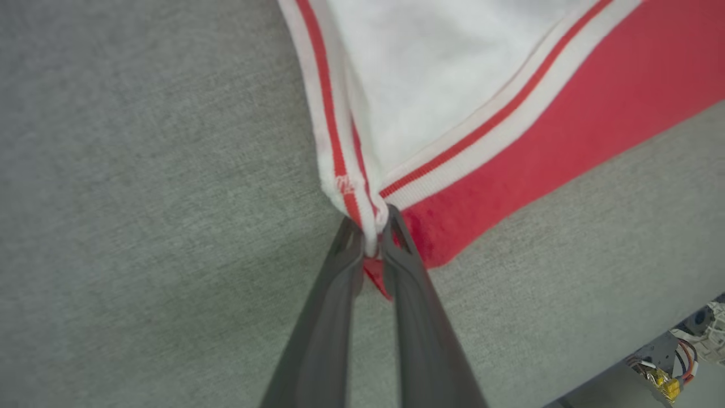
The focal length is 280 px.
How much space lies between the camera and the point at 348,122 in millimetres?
97

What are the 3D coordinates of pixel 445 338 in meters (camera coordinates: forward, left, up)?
(0.058, -0.018, -0.031)

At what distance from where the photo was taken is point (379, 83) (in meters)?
0.095

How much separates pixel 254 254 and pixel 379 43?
0.285 feet

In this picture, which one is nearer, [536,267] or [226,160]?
[226,160]

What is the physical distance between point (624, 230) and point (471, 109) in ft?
0.341

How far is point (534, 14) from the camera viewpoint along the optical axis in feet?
0.323

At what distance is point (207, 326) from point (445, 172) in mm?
110

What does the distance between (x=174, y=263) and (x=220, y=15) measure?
87 mm

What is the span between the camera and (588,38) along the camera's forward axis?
10.2 cm

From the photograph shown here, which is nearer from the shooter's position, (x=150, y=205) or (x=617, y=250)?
(x=150, y=205)

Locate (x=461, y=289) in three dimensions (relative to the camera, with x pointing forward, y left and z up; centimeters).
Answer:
(12.1, -4.3, -4.3)

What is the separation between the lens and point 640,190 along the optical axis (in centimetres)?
12.6

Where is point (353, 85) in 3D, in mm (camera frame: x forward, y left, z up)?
(94, 3, 37)

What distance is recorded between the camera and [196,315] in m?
0.104

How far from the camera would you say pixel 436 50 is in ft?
0.312

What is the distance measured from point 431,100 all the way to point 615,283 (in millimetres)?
140

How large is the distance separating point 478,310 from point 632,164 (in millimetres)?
98

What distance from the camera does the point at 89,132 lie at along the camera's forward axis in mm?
87

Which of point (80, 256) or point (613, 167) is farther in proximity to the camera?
point (613, 167)

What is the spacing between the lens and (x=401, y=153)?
10.2 cm
